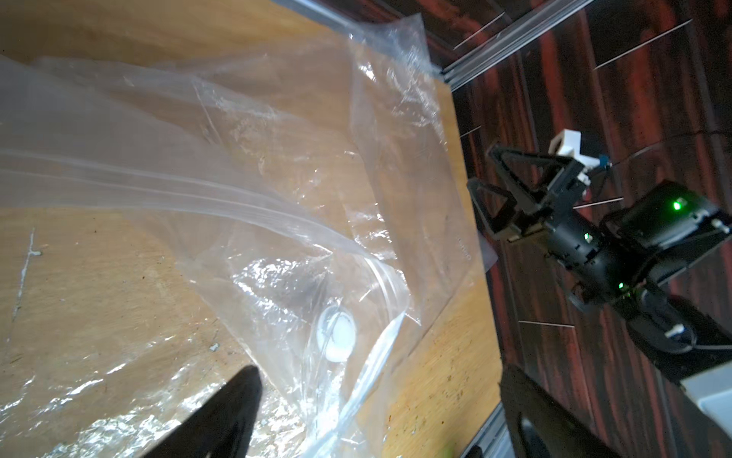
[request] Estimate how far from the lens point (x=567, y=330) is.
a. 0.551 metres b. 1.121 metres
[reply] a. 0.551 metres
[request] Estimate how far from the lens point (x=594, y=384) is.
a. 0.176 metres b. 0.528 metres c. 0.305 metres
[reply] b. 0.528 metres
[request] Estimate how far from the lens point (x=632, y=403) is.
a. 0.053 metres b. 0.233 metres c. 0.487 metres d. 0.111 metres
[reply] c. 0.487 metres
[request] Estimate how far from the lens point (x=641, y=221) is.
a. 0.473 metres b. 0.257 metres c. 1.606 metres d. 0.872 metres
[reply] b. 0.257 metres
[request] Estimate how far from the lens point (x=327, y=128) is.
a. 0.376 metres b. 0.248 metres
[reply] a. 0.376 metres
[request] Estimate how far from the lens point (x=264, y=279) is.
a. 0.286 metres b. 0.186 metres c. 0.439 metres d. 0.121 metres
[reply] a. 0.286 metres
